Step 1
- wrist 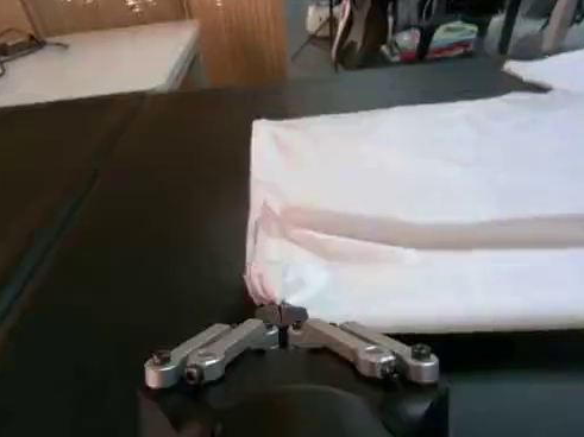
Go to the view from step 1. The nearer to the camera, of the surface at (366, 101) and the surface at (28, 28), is the surface at (366, 101).
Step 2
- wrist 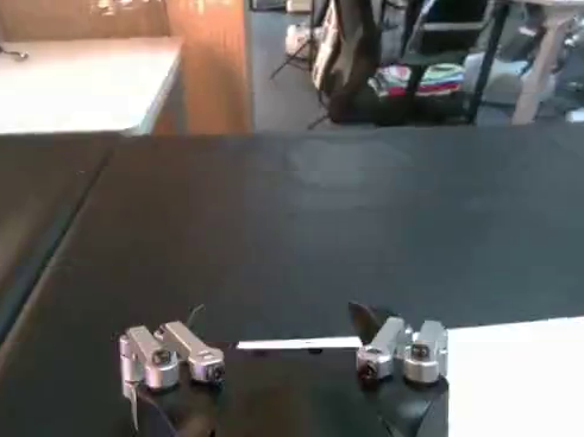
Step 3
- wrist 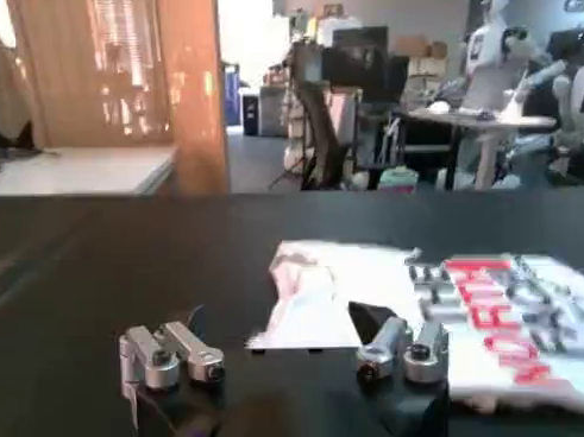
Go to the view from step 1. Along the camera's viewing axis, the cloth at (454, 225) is 29.5 cm out.
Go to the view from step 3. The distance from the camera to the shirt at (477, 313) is 33.7 cm.
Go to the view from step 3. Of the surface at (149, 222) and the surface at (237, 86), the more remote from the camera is the surface at (237, 86).
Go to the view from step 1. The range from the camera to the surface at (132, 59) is 81.4 cm.
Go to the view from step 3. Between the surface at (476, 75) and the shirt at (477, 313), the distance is 213.5 cm.
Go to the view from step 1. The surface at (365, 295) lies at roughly 22.5 cm from the camera.
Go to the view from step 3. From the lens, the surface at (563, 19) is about 592.2 cm away.
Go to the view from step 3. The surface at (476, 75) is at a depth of 213.0 cm.
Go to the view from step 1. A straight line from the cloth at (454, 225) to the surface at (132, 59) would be 77.5 cm long.
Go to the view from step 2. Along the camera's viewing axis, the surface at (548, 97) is 289.8 cm out.
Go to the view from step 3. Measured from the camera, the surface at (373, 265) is 41.2 cm away.
